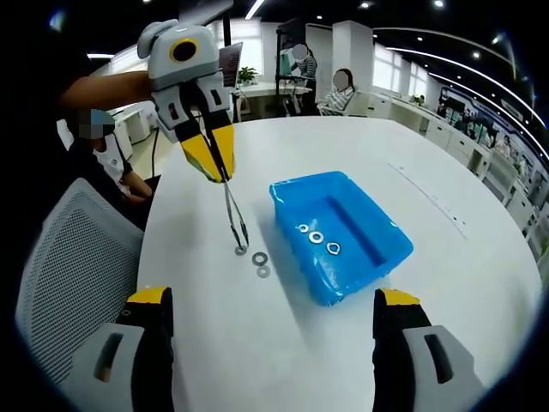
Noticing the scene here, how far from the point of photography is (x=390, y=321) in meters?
0.06

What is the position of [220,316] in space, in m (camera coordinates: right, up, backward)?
(-0.059, -0.114, -0.165)

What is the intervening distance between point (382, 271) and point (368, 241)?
0.291 ft

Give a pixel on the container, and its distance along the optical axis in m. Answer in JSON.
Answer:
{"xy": [356, 219], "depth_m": 0.251}

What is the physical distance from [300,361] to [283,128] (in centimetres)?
62.5

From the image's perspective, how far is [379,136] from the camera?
0.58m

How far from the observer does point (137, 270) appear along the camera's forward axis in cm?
21.8

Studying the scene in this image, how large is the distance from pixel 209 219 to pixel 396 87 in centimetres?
613.0

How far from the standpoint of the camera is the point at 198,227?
0.26m

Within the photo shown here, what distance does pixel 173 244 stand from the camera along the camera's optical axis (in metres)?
0.23

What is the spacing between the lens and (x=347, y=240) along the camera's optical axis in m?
0.23

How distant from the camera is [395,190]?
12.76 inches

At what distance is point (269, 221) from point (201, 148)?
15.6cm

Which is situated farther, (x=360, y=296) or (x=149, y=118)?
(x=149, y=118)

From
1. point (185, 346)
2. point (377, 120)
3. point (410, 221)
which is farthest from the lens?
point (377, 120)

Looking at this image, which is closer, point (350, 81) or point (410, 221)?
point (410, 221)

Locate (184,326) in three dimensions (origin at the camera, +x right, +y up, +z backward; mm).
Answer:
(-101, -128, -151)

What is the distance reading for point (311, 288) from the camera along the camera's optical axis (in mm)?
188
